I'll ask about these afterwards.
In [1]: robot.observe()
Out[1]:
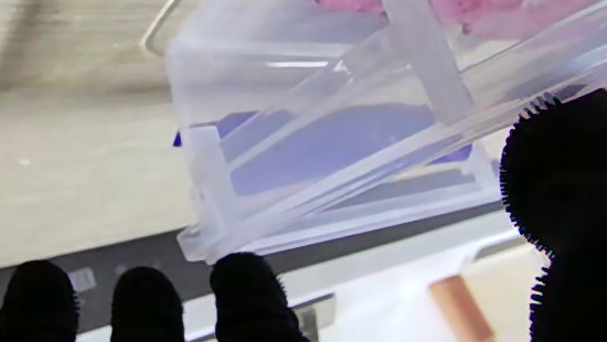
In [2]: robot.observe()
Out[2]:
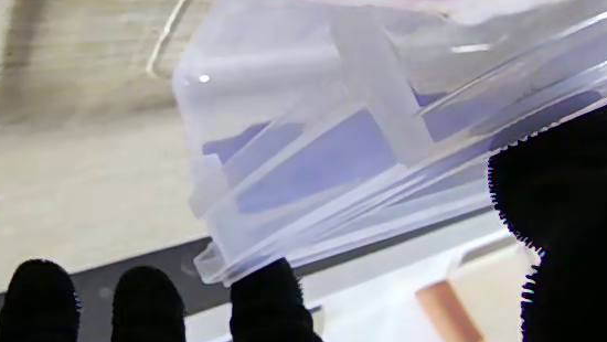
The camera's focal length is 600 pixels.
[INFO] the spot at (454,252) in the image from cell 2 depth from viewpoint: 73 cm.
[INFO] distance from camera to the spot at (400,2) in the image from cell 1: 11 cm.
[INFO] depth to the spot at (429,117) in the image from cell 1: 10 cm.
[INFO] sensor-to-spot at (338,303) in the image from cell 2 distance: 64 cm.
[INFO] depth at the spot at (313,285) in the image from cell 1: 61 cm.
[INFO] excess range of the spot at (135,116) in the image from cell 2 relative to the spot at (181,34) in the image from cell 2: 5 cm.
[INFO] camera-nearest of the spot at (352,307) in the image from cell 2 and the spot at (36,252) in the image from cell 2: The spot at (36,252) in the image from cell 2.
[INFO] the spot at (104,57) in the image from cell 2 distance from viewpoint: 16 cm.
